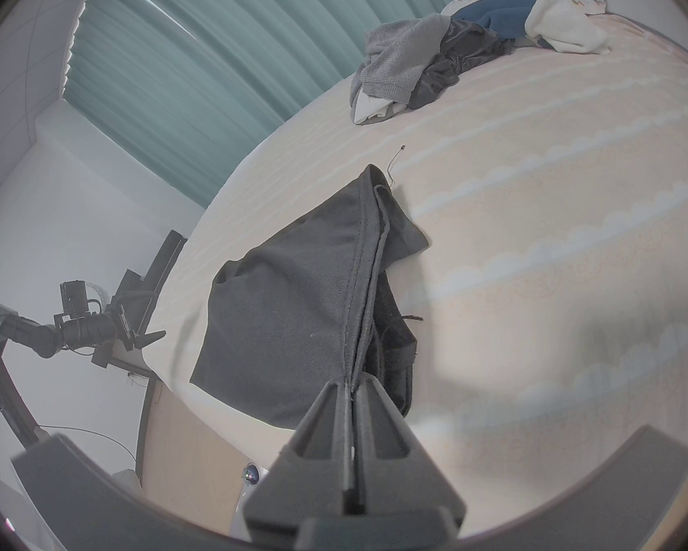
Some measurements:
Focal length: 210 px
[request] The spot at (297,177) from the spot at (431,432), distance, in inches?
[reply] It comes to 16.6 in.
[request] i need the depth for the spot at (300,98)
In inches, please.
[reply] About 48.5 in from the camera.
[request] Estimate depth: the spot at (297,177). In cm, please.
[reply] About 38.5 cm from the camera.
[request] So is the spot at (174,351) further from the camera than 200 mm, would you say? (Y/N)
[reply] Y.
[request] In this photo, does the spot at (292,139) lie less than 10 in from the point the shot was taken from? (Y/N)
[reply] N.
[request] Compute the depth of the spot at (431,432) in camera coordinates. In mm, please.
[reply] 91 mm, roughly.
